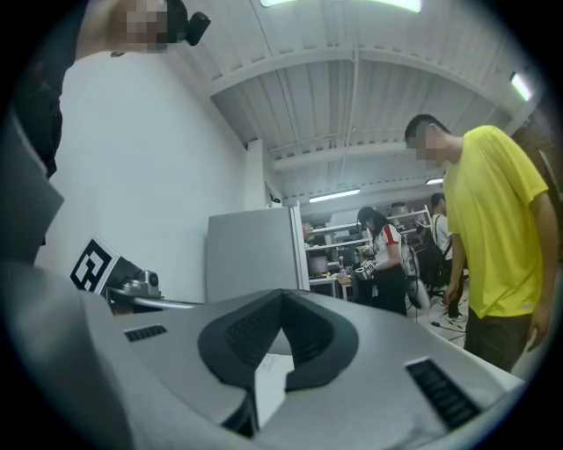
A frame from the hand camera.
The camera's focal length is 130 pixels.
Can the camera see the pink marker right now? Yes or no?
no

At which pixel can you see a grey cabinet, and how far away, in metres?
(x=250, y=256), 0.67 m

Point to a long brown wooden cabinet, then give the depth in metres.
no long brown wooden cabinet in view

